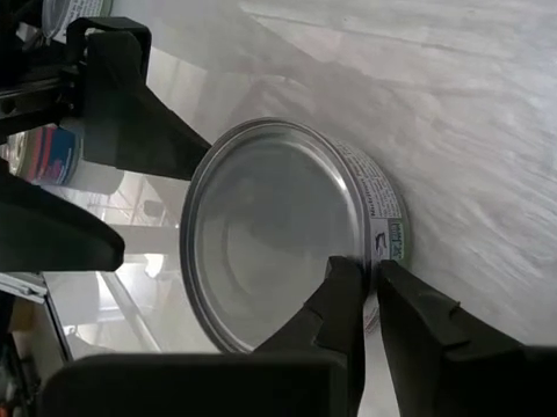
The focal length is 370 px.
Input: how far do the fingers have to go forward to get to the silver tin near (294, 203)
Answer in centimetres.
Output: Estimated 2.7 centimetres.
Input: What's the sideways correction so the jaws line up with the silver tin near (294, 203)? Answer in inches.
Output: 1.0 inches to the left.
